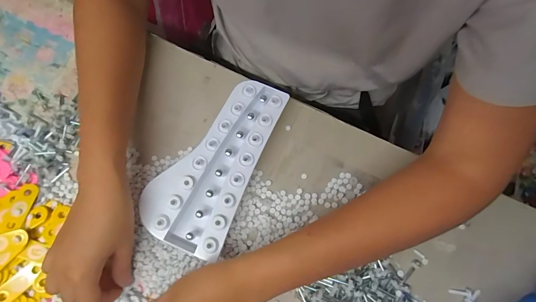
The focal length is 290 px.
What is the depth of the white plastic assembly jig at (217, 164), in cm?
37.6
